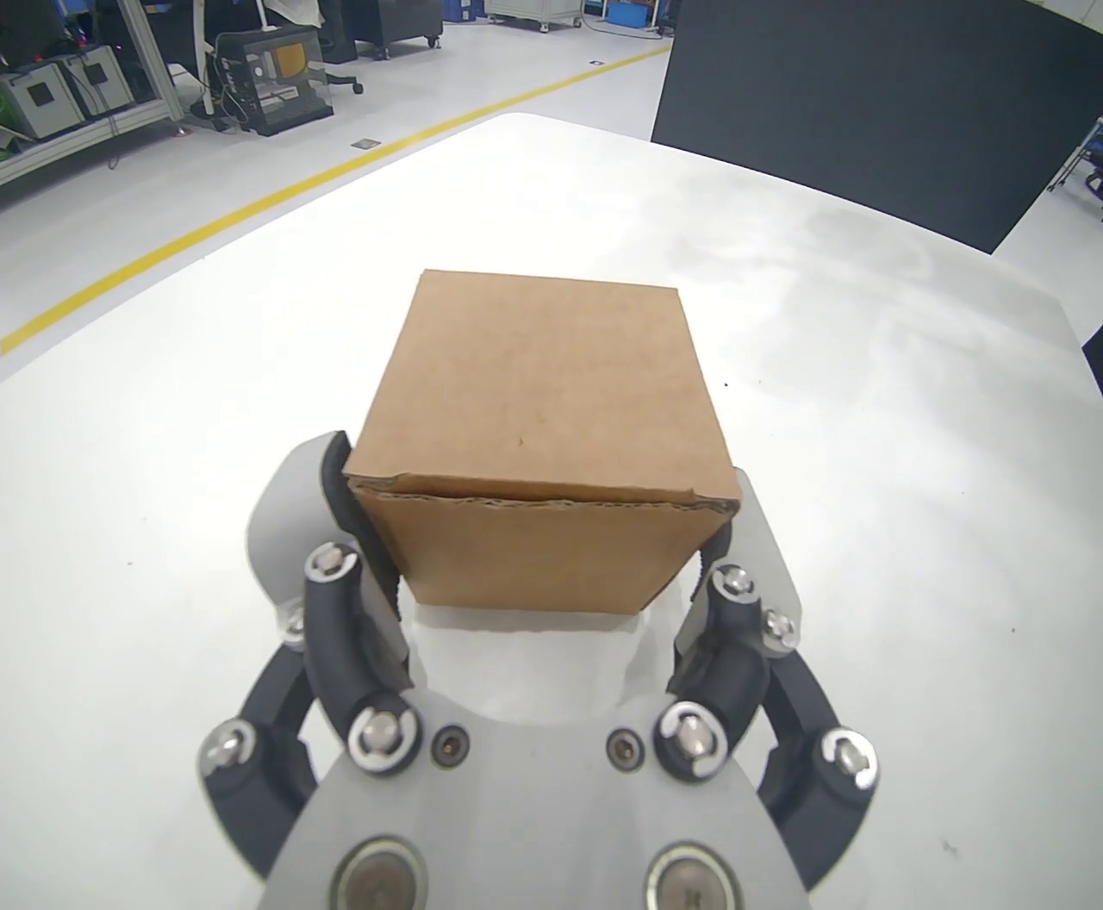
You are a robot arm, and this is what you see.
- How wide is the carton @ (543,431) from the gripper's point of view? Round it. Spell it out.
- eight centimetres
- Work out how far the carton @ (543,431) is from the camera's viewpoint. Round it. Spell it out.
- ten centimetres
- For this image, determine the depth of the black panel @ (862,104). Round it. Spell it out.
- sixty-eight centimetres
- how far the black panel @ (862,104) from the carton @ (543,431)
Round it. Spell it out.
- one hundred five centimetres
